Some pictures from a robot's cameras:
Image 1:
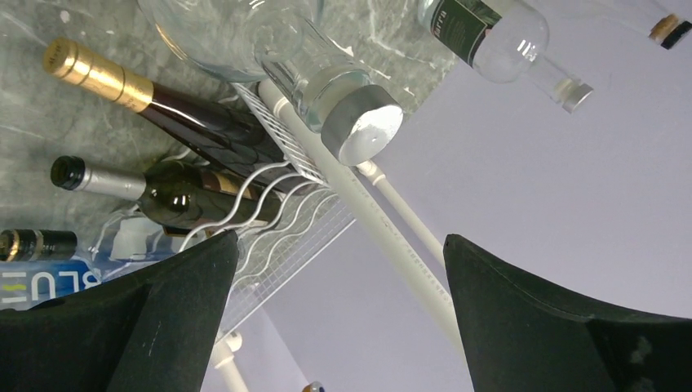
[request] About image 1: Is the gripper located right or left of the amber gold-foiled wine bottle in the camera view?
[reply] right
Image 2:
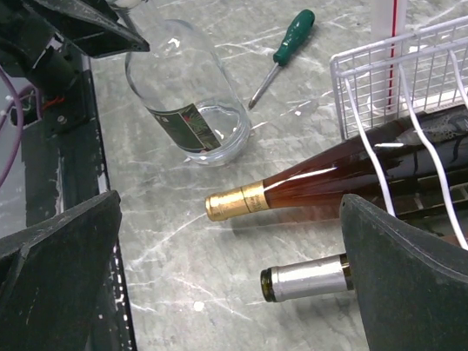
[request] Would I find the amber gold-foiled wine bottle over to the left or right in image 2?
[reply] right
